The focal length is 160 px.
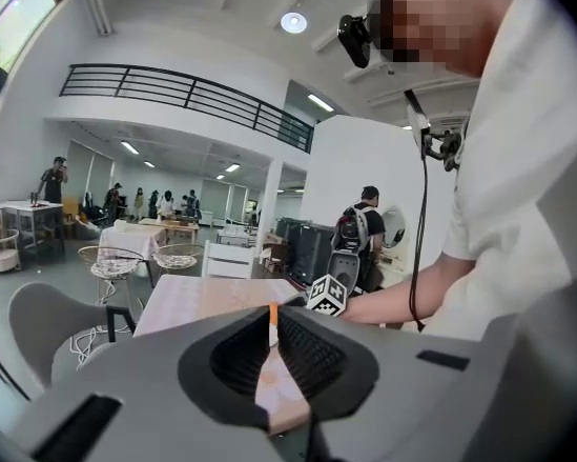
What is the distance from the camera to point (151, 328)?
0.329 metres

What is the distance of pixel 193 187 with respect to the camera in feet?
18.956

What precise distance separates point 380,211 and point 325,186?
140.2cm

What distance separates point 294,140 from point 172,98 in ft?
9.364

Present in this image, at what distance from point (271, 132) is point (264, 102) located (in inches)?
28.05

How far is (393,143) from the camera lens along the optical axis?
2.186 m

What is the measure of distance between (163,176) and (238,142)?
14.607ft

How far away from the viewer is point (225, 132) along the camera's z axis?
8.880 feet

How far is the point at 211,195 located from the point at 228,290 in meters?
6.186

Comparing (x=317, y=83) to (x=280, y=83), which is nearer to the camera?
(x=280, y=83)

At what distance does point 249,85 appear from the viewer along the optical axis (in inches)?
113.71

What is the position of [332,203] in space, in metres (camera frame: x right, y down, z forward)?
(0.916, -0.564, 3.212)

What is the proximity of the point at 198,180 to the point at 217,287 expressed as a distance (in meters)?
6.594

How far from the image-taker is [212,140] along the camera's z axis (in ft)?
8.852

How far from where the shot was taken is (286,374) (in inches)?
13.19

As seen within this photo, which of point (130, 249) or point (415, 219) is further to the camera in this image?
point (415, 219)

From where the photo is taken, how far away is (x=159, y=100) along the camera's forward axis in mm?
1964

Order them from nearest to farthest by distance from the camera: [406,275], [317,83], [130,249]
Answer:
1. [130,249]
2. [406,275]
3. [317,83]

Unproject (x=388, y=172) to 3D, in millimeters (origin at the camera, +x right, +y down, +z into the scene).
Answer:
(1637, -949, 2288)

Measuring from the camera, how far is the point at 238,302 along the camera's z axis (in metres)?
0.623

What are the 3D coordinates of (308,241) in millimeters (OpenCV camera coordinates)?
(339, 178, 2671)

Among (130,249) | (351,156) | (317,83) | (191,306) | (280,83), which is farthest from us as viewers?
(317,83)
